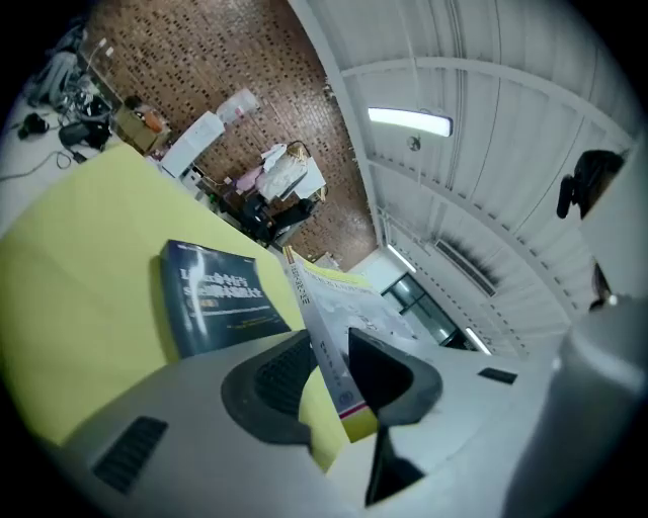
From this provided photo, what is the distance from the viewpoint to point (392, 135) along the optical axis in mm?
2063

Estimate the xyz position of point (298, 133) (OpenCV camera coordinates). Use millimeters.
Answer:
(-423, -1897, 1941)

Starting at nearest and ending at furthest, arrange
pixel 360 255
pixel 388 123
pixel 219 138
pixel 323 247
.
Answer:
1. pixel 219 138
2. pixel 388 123
3. pixel 323 247
4. pixel 360 255

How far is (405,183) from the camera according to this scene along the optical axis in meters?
2.678

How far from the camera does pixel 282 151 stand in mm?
1684

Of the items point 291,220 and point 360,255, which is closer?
point 291,220

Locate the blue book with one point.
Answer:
(218, 299)

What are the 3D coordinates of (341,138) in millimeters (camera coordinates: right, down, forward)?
(276, -2110, 2301)

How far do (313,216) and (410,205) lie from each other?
2140 mm

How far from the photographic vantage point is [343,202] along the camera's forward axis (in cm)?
339.6

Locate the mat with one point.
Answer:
(80, 243)

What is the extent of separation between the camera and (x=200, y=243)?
0.806 ft

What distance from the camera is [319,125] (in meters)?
1.991

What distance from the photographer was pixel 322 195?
7.938 feet

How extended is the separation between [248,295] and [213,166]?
8.066ft

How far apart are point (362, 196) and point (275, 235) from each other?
2.601 m

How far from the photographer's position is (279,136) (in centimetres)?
185.8

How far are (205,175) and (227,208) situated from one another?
61.5 cm

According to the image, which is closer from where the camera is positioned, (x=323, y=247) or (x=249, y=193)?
(x=249, y=193)
